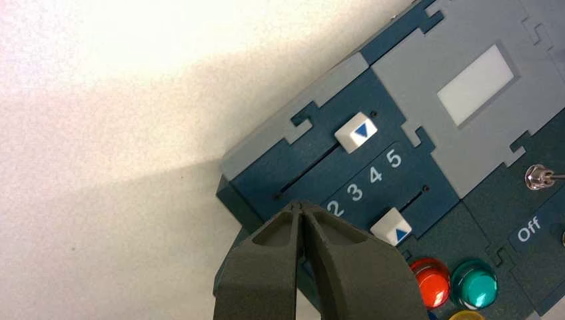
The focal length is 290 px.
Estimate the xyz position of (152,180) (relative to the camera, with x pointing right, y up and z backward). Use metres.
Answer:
(-0.105, -0.016, -0.234)

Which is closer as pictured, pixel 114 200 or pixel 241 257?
pixel 241 257

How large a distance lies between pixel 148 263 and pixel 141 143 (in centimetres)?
10.0

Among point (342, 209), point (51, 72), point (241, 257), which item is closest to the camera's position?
point (241, 257)

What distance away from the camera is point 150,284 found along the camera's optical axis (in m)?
0.241

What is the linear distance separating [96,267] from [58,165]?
87mm

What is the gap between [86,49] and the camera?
0.217 m

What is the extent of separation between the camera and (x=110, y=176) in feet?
0.750

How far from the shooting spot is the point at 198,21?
0.228m

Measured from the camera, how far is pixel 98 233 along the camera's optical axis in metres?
0.231

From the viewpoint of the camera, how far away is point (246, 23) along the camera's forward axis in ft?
0.768

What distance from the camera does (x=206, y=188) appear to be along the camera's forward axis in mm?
242

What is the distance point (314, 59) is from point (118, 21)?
15.6 cm

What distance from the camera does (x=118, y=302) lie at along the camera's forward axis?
23.8cm

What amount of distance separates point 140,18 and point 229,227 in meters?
0.181

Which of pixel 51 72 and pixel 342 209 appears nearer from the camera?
pixel 342 209

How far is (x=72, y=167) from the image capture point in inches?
8.79

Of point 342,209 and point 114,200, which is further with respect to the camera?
point 114,200

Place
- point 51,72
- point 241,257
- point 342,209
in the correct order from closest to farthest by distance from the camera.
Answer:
point 241,257, point 342,209, point 51,72

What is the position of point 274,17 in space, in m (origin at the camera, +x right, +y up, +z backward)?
(-0.006, 0.119, -0.237)

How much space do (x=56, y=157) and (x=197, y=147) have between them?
4.18 inches

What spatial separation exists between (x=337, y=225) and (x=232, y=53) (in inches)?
7.11

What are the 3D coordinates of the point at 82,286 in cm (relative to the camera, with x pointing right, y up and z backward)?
(-16.2, -10.2, -23.3)
